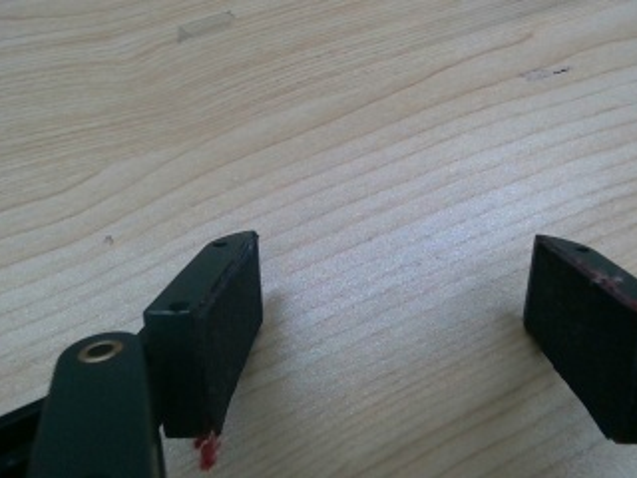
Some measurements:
Q: Calculate the distance from pixel (x=528, y=48) to pixel (x=544, y=166). (Unit: m) Tell me briefly.
A: 0.055 meters or so.
Q: Which of these two is further from the camera: pixel (x=592, y=202), pixel (x=438, y=58)? Answer in a sentence.
A: The more distant is pixel (x=438, y=58).
Q: How far does the camera sit from pixel (x=313, y=401) (m)? Tell me briefly.
A: Roughly 0.099 meters from the viewpoint.
Q: How far away does pixel (x=16, y=285) sit from the point where this was shot (m)? Tell me briefly.
A: Close to 0.118 meters.
